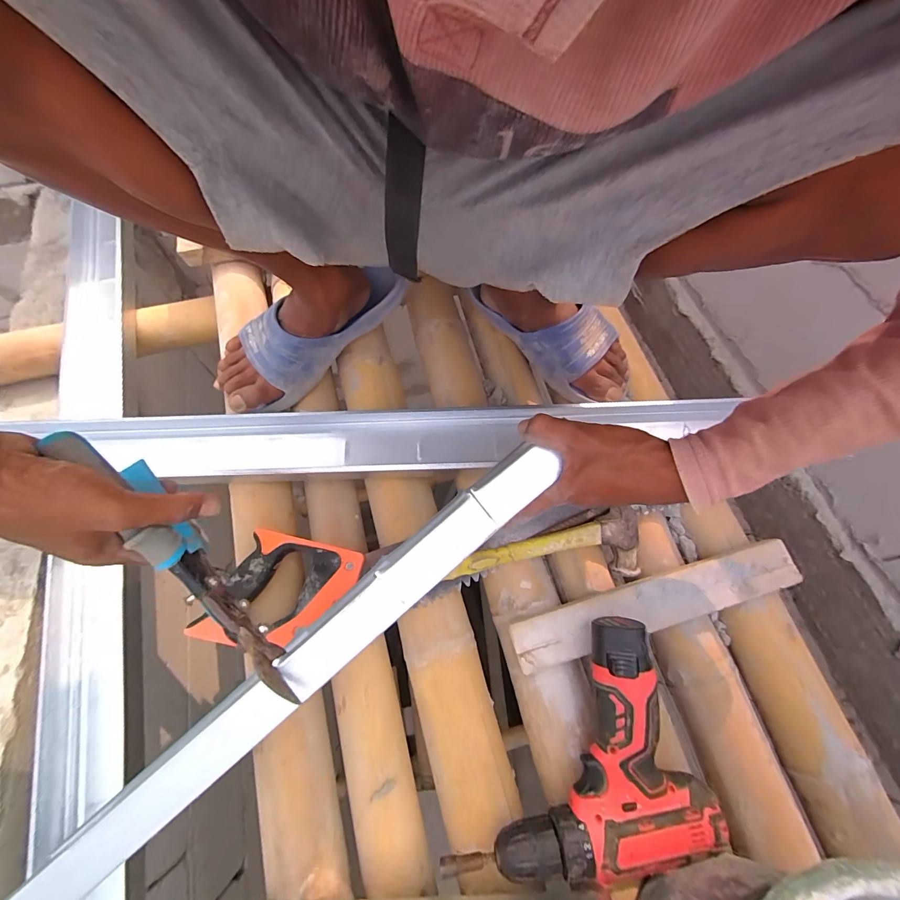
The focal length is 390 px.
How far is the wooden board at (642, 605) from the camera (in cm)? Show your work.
Edges: (515, 650), (791, 558)
Real size ~ 29.4 cm
Size in the image = sqrt((791 - 515)**2 + (650 - 558)**2) = 291 px
Depth = focal length * real size / size in the image = 390 * 29.4 / 291 = 39.4 cm
